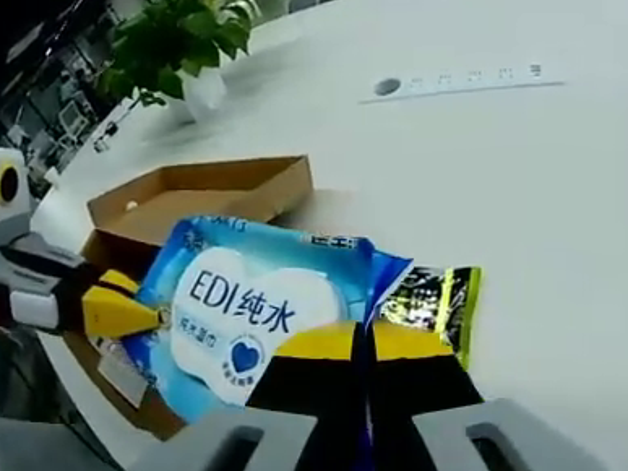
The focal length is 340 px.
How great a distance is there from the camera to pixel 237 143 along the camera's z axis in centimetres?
55.5

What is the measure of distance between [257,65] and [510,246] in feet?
2.428

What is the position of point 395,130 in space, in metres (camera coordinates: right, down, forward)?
(0.096, -0.124, 0.387)

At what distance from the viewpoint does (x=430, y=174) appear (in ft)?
1.059

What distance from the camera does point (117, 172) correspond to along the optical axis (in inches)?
31.79

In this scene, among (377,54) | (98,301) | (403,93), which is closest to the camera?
(98,301)

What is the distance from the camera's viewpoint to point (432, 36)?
1.582ft

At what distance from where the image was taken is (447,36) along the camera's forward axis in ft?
1.515

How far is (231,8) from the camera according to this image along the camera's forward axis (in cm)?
59.1

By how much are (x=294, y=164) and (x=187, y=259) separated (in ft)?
0.556

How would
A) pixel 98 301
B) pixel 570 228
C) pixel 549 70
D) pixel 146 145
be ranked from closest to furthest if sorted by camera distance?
pixel 98 301
pixel 570 228
pixel 549 70
pixel 146 145

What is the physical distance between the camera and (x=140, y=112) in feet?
3.645

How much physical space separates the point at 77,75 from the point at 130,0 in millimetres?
1644

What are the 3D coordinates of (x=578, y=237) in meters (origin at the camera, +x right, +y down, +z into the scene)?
(0.205, 0.012, 0.212)

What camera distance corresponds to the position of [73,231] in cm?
75.3

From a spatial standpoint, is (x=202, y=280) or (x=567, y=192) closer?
(x=202, y=280)

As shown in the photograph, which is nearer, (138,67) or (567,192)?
(567,192)

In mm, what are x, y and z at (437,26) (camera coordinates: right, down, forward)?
(212, -365, 494)

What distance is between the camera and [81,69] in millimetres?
4587

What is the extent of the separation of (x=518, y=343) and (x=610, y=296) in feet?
0.259

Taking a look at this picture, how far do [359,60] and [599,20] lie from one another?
429 mm

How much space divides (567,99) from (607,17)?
26.2cm
